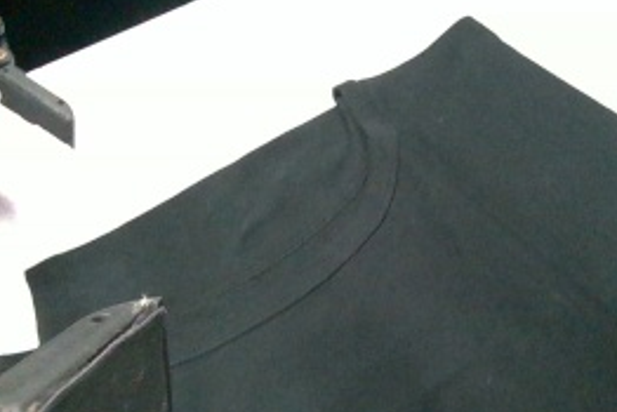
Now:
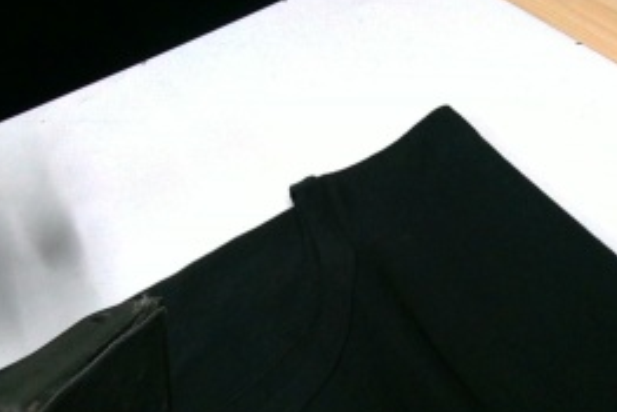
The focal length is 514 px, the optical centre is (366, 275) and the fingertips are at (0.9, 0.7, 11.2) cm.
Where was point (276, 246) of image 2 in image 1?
[323, 135]
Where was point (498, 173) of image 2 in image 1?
[521, 69]
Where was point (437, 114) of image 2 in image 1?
[461, 24]
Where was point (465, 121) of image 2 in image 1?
[487, 29]
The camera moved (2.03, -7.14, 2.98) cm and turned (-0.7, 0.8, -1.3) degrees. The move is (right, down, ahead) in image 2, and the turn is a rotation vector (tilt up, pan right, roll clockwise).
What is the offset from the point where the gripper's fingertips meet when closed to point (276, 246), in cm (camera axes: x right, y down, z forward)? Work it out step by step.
Same point in image 1: (323, 135)
Lens distortion: small
With the camera's turn undone = (323, 135) rotated by (0.7, -0.8, 1.3) degrees = (319, 127)
Shift in y = 127 - 246 = -119 px
Pixels from centre = 127 - 275 = -148 px
Depth = (focal length * move down - pixels from centre * move ahead) / shift = (514 * (-7.14) - (-148) * 2.98) / (-119) = (-3669.96 - (-441.04)) / (-119) = -3228.92 / (-119) = 27.1 cm
Right of the camera = (x - centre x) * depth / focal length = (276 - 366) * 27.1 / 514 = -4.7 cm
Down from the camera = (y - centre y) * depth / focal length = (246 - 275) * 27.1 / 514 = -1.5 cm
Offset = (right, down, depth) - fingertips = (-4.7, -1.5, 27.1) - (0.9, 0.7, 11.2) = (-5.6, -2.2, 15.9) cm
Between the fingers? no
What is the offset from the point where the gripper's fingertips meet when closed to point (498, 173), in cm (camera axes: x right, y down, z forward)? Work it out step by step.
Same point in image 1: (521, 69)
Lens distortion: small
With the camera's turn undone = (521, 69) rotated by (0.7, -0.8, 1.3) degrees = (519, 66)
Shift in y = 66 - 173 = -107 px
Pixels from centre = 66 - 275 = -209 px
Depth = (focal length * move down - pixels from centre * move ahead) / shift = (514 * (-7.14) - (-209) * 2.98) / (-107) = (-3669.96 - (-622.82)) / (-107) = -3047.14 / (-107) = 28.5 cm
Right of the camera = (x - centre x) * depth / focal length = (498 - 366) * 28.5 / 514 = 7.3 cm
Down from the camera = (y - centre y) * depth / focal length = (173 - 275) * 28.5 / 514 = -5.7 cm
Offset = (right, down, depth) - fingertips = (7.3, -5.7, 28.5) - (0.9, 0.7, 11.2) = (6.4, -6.4, 17.3) cm
Between the fingers? no
